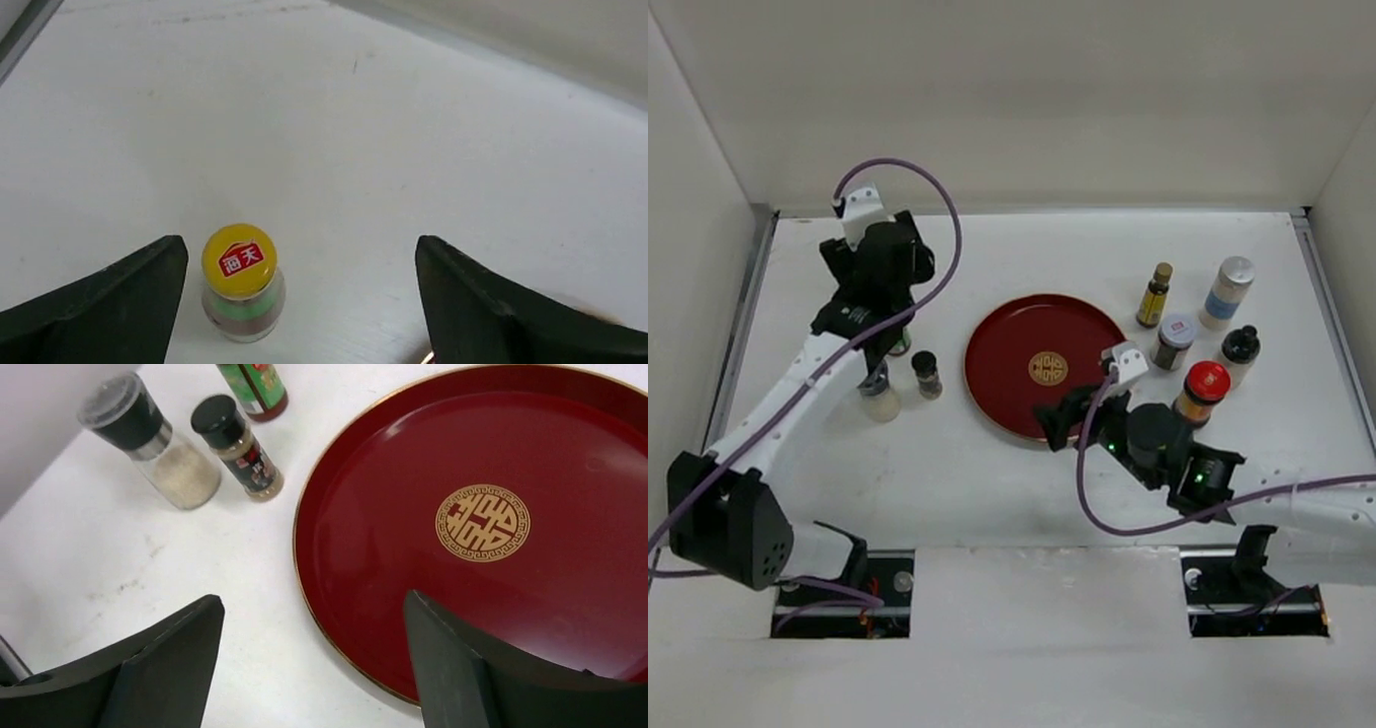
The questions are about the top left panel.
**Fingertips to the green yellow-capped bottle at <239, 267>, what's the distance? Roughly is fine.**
63mm away.

